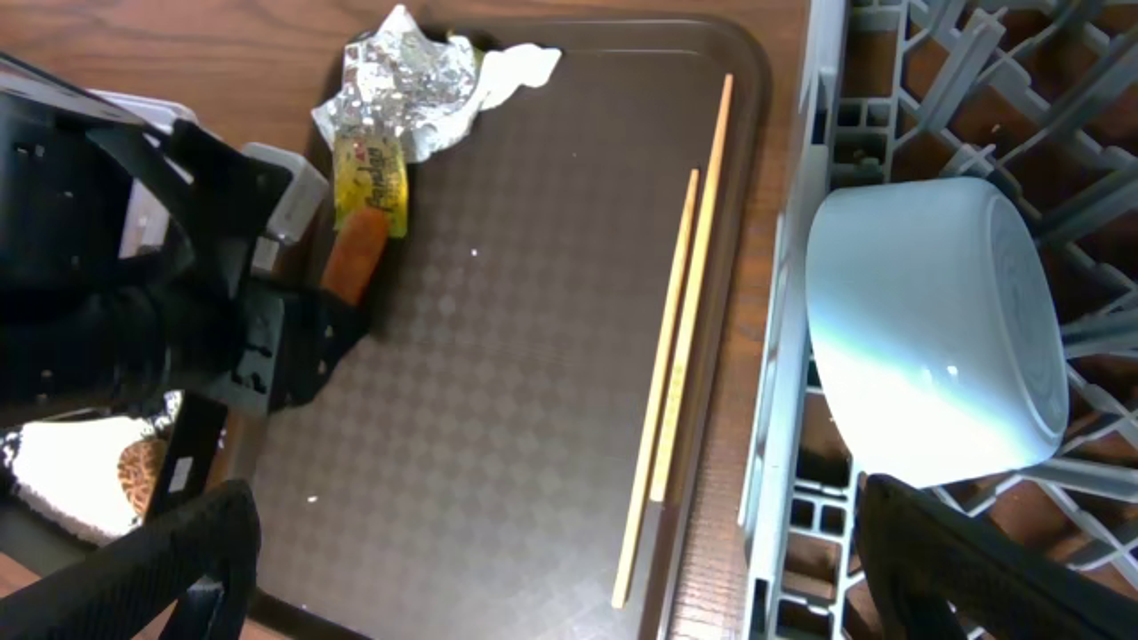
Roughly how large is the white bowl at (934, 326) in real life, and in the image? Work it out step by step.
Physical span ≈ 10.0 cm
Opposite edges: (910, 184), (959, 479)
Span in the image = sqrt((959 - 910)^2 + (479 - 184)^2) = 299 px
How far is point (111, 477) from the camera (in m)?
0.422
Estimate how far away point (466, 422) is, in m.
0.348
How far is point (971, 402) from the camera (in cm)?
17.1
